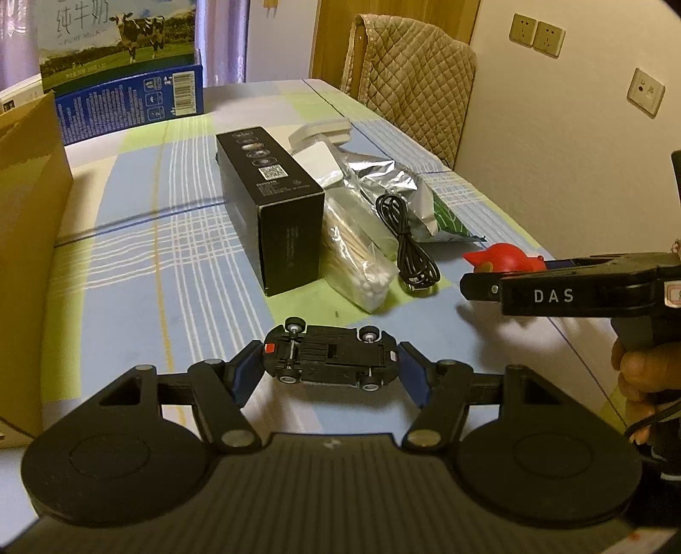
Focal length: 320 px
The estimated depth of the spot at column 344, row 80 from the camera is 688 mm.
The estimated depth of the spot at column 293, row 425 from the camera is 165 mm.
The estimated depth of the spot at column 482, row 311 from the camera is 241 mm.
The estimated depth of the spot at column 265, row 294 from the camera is 229 mm.
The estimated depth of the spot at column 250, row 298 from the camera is 226 mm.
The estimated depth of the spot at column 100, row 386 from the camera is 156 mm.
